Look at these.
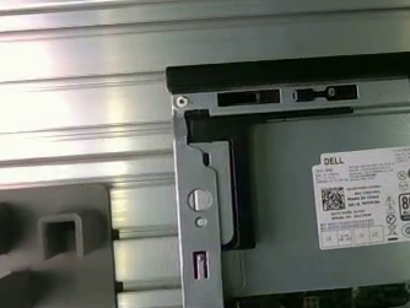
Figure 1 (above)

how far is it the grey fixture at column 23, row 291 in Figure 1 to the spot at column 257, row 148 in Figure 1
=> ~23.4 cm.
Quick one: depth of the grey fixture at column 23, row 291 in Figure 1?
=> ~35.9 cm.
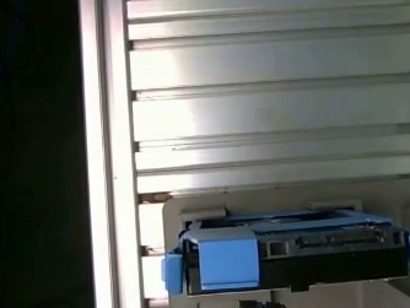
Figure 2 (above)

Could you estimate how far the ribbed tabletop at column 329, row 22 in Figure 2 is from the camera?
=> ~37.3 cm.
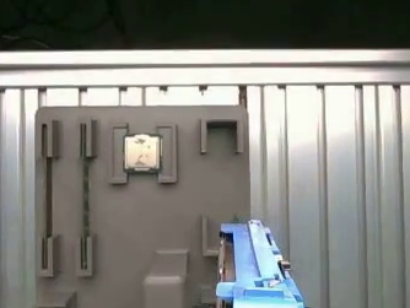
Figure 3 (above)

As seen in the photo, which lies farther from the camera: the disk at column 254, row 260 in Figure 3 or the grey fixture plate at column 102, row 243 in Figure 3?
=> The grey fixture plate.
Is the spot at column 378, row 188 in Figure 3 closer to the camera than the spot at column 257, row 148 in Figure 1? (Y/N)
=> N.
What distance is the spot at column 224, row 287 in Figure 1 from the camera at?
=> ~21.1 cm.
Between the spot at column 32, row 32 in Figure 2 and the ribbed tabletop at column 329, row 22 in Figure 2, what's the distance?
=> ~101.1 cm.
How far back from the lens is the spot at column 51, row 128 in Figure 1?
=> ~37.8 cm.
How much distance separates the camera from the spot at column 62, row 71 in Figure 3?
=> ~48.3 cm.
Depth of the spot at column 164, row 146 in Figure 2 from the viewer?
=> ~37.5 cm.
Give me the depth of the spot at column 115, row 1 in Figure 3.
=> ~129.4 cm.
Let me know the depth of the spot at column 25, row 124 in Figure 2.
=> ~120.6 cm.
